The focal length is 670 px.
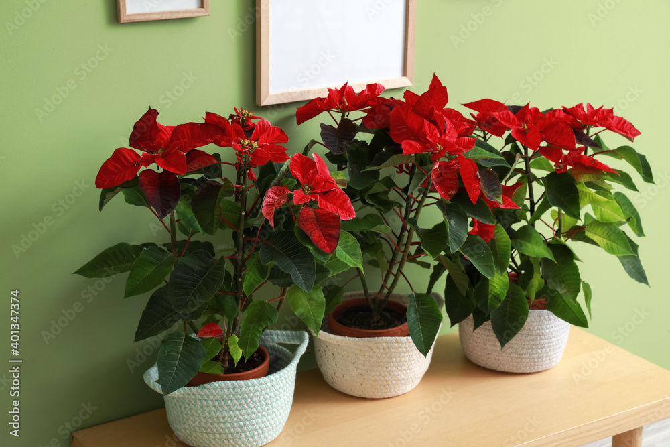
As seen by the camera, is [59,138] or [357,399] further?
[357,399]

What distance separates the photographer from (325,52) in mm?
1277

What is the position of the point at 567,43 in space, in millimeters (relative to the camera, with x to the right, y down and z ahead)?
(550, -427, 1593)

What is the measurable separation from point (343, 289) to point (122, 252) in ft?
1.39

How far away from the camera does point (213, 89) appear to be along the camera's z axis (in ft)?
3.93

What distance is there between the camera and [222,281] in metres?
1.00

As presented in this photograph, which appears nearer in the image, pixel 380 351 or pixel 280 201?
pixel 280 201

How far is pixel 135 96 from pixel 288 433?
64cm

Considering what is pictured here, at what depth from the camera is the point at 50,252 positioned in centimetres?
111

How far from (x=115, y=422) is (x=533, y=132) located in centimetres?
91

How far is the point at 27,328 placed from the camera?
112 cm

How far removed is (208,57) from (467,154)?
1.58 ft

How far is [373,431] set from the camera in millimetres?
1181

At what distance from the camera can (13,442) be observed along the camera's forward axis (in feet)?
3.79

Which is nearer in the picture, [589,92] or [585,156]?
[585,156]

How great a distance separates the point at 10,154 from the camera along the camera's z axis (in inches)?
41.2

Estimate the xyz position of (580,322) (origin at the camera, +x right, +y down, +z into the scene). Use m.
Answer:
(0.46, 0.18, 1.26)

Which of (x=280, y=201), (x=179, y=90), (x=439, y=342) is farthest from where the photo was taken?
(x=439, y=342)

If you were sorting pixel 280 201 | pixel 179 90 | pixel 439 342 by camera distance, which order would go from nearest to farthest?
pixel 280 201
pixel 179 90
pixel 439 342

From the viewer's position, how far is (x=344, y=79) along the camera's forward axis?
132 centimetres

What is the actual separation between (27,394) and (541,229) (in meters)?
1.20

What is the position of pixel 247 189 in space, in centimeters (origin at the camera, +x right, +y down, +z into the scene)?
(-13, -5, 100)

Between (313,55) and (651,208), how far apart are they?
1.13m
